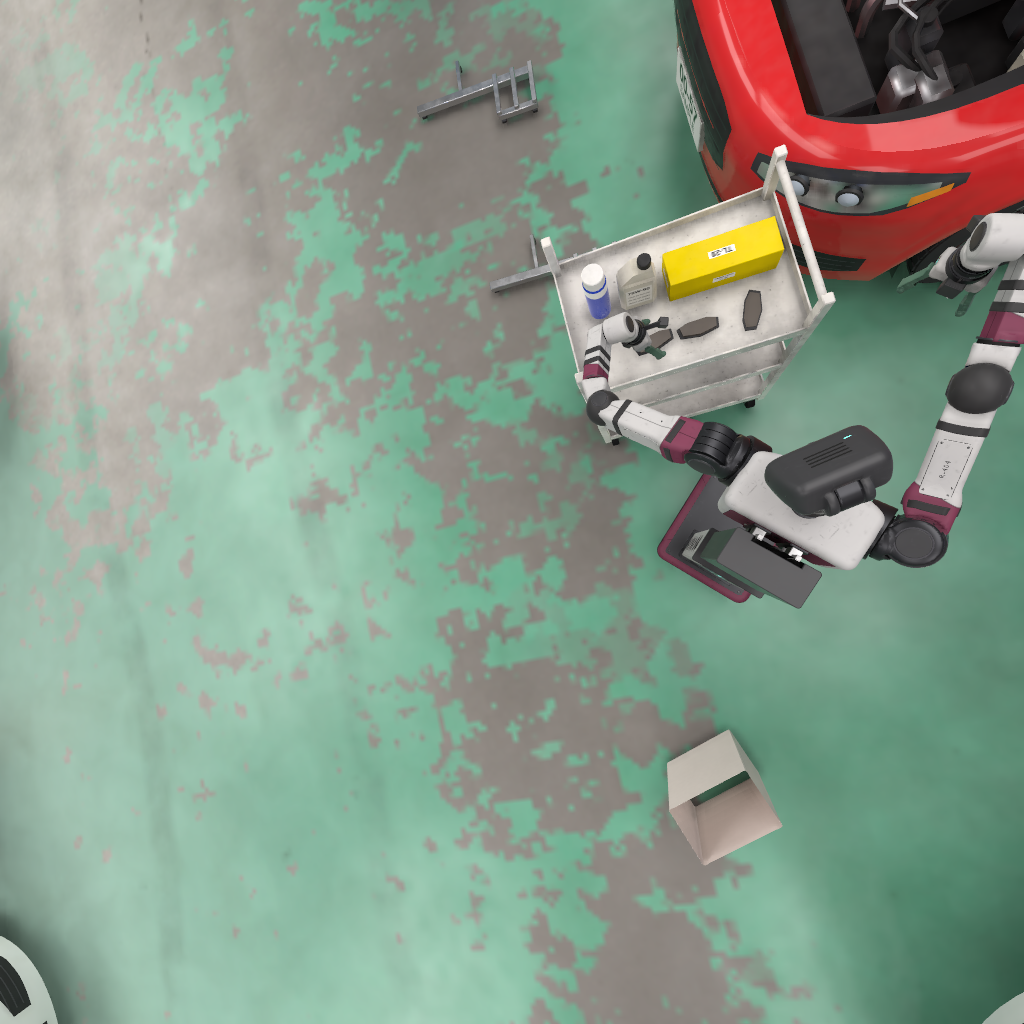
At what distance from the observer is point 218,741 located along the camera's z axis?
288.6 cm

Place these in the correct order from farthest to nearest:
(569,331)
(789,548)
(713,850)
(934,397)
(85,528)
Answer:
(85,528) → (934,397) → (713,850) → (569,331) → (789,548)

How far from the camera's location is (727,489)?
1.12 m

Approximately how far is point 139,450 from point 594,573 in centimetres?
281.1

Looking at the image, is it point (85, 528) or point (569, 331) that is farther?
point (85, 528)

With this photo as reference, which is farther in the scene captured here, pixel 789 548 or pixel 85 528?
pixel 85 528

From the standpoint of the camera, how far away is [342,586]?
2.74 meters

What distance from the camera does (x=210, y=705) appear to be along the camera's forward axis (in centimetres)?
291.5

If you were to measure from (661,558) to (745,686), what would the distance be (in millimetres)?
629

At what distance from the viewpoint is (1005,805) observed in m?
1.95

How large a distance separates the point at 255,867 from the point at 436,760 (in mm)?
1223

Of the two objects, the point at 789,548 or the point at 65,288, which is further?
the point at 65,288

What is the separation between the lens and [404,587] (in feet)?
8.69

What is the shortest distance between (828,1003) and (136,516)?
4.12m

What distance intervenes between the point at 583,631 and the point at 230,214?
10.221 ft

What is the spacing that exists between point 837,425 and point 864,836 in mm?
1640

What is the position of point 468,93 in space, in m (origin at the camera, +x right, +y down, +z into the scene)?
(-0.220, -2.116, 2.648)

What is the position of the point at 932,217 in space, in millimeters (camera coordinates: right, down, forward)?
(1276, -894, 1590)

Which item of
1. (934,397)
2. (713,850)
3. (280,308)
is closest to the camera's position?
(713,850)

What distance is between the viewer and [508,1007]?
2.38 meters

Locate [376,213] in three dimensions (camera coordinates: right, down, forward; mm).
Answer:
(-730, -1608, 2823)

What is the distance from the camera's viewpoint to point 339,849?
2655mm

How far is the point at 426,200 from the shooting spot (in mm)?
2747
